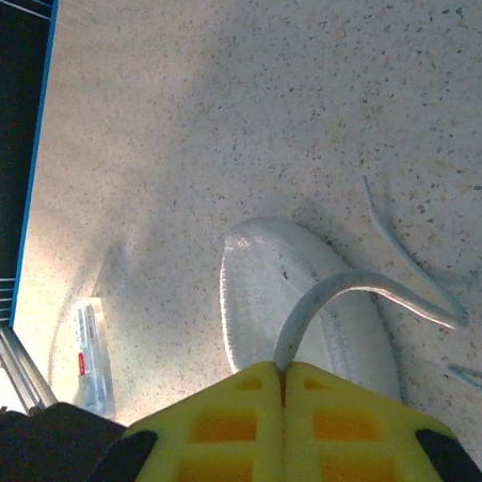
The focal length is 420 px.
In the gripper's forward direction, the gap from the tips to the shoe at [277, 289] measures 5in.
